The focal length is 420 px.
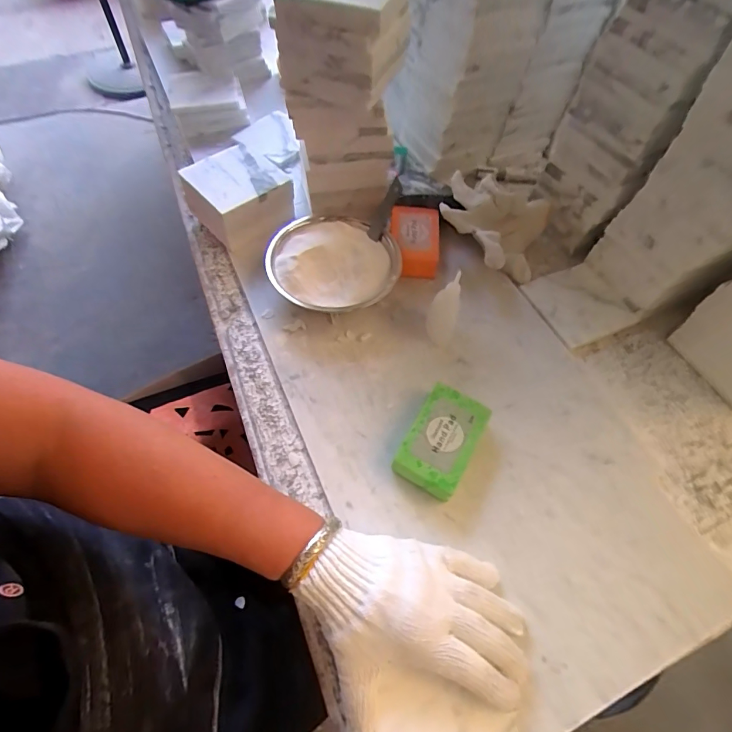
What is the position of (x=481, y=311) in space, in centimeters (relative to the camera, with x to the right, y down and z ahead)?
(13.5, -6.4, 49.6)

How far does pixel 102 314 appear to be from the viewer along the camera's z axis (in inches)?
65.43

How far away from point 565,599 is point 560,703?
0.07m

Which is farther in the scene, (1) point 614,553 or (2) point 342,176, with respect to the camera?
(2) point 342,176

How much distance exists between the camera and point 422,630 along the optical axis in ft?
0.94

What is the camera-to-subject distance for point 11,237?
1636 millimetres

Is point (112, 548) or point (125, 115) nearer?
point (112, 548)

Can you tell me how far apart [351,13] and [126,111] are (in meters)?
2.16

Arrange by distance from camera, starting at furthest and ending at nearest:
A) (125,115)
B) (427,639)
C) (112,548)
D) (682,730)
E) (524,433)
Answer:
1. (125,115)
2. (682,730)
3. (524,433)
4. (112,548)
5. (427,639)

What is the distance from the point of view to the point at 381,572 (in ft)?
1.01

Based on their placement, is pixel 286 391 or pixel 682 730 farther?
pixel 682 730

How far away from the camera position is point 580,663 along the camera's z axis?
0.33m

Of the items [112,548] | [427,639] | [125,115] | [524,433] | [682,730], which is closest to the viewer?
[427,639]

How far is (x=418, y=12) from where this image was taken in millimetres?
540

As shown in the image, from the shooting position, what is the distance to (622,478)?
39.9 centimetres

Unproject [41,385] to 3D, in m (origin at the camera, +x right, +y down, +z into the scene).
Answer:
(-0.208, 0.013, 0.270)

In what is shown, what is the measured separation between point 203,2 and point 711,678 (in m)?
1.71

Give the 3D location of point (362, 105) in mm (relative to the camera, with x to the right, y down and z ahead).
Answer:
(-4, -257, 417)

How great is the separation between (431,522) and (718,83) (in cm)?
44.0

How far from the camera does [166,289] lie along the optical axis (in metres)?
1.69

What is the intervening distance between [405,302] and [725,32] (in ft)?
1.15

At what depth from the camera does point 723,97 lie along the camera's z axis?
1.140 ft

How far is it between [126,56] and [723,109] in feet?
8.75
